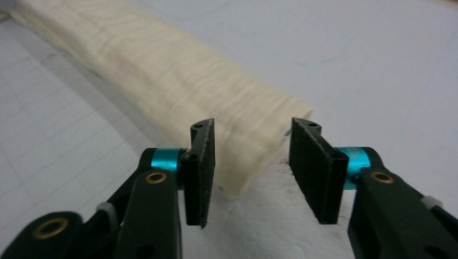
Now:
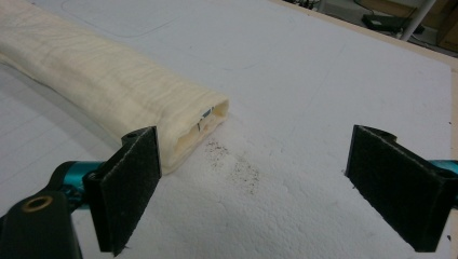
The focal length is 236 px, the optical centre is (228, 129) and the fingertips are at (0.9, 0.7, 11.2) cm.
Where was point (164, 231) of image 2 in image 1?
out of view
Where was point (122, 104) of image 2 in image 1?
[184, 109]
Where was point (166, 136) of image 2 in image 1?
[242, 163]
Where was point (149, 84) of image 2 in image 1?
[216, 85]
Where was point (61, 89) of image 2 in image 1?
[116, 84]
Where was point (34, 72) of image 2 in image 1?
[89, 62]
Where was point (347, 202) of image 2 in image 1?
out of view
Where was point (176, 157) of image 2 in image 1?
[248, 181]
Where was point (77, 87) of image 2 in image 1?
[133, 84]
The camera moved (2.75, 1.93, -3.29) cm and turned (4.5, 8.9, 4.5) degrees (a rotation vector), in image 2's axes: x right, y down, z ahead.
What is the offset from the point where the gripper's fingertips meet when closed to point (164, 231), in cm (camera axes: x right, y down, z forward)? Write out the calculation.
Match in image 1: out of view, so can't triangulate
Depth ≈ 13.8 cm
Right of the camera = (x - centre x) · depth / focal length = (164 - 228) · 13.8 / 236 = -3.7 cm
Down from the camera = (y - centre y) · depth / focal length = (231 - 129) · 13.8 / 236 = 6.0 cm
Offset = (right, down, depth) - fingertips = (-3.7, 6.0, 13.8) - (0.9, 0.7, 11.2) = (-4.6, 5.3, 2.6) cm
Between the fingers? no
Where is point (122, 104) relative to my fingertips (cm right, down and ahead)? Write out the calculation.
Match in image 1: (184, 109)
Lens distortion: small
Corrected for the turn = (184, 109) rotated by (-4.5, -8.9, -4.5) degrees = (144, 132)
Parallax in y = 132 - 104 = 28 px
Pixels from centre = 132 - 129 = 3 px
Depth = (focal length · move down - pixels from centre · move ahead) / parallax = (236 · 1.93 - 3 · (-3.29)) / 28 = (455.48 - (-9.87)) / 28 = 465.35 / 28 = 16.6 cm
Right of the camera = (x - centre x) · depth / focal length = (122 - 228) · 16.6 / 236 = -7.5 cm
Down from the camera = (y - centre y) · depth / focal length = (104 - 129) · 16.6 / 236 = -1.8 cm
Offset = (right, down, depth) - fingertips = (-7.5, -1.8, 16.6) - (0.9, 0.7, 11.2) = (-8.4, -2.5, 5.4) cm
Between the fingers? no
